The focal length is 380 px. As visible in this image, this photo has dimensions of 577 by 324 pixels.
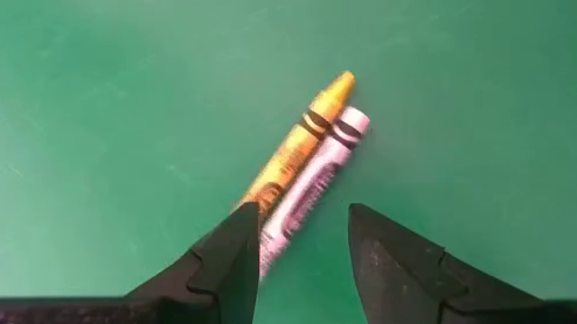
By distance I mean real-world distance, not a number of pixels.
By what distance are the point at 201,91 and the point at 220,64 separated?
0.46 inches

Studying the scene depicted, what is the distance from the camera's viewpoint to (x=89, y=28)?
14.2 cm

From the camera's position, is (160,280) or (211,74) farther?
(211,74)

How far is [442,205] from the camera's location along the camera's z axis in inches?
4.87

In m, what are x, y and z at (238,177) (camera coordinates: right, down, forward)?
(-0.017, 0.005, 0.132)

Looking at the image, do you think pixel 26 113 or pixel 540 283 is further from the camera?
pixel 26 113

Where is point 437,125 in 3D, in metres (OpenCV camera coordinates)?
(0.048, -0.012, 0.125)

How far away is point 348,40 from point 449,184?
0.058 m

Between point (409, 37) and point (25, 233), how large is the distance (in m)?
0.159

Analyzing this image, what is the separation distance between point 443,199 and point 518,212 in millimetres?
22

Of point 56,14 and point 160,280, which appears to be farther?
point 56,14

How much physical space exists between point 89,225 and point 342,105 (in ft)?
0.335

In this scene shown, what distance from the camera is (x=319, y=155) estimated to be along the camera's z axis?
122 millimetres

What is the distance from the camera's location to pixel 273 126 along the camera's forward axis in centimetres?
13.1

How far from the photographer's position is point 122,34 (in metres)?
0.140

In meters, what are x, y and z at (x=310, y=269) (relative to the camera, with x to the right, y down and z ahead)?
(0.007, 0.036, 0.127)

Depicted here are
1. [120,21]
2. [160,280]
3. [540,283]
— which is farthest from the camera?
[120,21]

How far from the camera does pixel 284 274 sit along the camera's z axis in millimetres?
128

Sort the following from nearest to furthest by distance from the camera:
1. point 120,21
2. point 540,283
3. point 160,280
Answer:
1. point 160,280
2. point 540,283
3. point 120,21

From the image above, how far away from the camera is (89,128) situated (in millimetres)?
140

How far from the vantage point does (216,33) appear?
0.445 feet

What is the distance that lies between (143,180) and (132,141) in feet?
0.049

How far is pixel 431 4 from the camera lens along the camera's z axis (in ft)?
0.418
